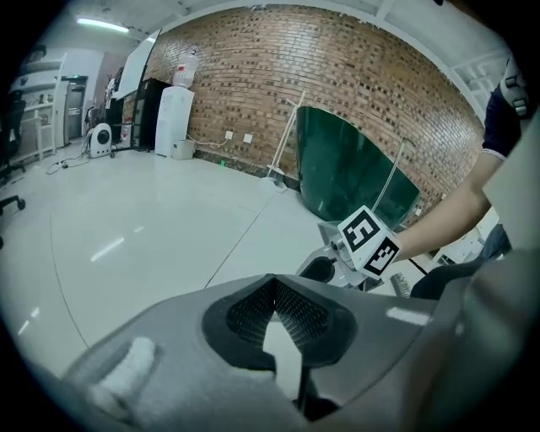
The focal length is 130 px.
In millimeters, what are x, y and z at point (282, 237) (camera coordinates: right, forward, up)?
(47, 588, -112)

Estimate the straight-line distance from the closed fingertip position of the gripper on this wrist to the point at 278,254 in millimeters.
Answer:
388

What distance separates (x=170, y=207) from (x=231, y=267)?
1.468 ft

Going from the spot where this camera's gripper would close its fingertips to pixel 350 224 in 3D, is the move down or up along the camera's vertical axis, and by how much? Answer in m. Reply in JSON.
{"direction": "up", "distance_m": 0.035}

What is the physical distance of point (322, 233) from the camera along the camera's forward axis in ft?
2.385

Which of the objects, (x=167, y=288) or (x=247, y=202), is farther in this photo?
(x=247, y=202)

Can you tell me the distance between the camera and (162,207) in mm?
498

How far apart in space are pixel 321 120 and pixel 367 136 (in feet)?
2.863

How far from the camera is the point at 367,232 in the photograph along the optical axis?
0.150 metres

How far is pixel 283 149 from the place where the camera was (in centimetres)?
126.6

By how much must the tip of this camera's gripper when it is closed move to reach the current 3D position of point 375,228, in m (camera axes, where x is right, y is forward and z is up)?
(0.128, 0.031, 0.034)

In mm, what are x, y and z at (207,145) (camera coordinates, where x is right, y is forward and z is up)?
(-847, 1441, 889)

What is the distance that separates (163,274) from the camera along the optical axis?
0.269 metres

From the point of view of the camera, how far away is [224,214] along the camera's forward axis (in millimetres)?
616

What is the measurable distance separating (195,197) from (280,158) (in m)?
0.972

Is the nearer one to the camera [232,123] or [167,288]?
[167,288]

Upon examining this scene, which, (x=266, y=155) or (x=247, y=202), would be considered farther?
(x=266, y=155)

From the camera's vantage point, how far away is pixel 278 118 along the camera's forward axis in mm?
1152

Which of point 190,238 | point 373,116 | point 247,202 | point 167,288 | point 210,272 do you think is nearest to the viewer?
point 167,288

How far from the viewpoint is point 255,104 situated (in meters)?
1.127

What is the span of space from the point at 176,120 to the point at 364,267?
1.950m

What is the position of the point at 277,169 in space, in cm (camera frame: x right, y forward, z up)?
(5.0, 126.1, 45.6)

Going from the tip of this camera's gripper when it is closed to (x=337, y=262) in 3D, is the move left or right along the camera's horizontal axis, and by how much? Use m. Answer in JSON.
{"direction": "right", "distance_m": 0.106}

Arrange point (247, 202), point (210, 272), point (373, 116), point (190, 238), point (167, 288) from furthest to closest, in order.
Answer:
point (373, 116) > point (247, 202) > point (190, 238) > point (210, 272) > point (167, 288)

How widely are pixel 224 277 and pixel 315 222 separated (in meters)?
0.671

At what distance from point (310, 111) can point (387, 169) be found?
571 mm

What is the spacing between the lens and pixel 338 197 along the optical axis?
76.0cm
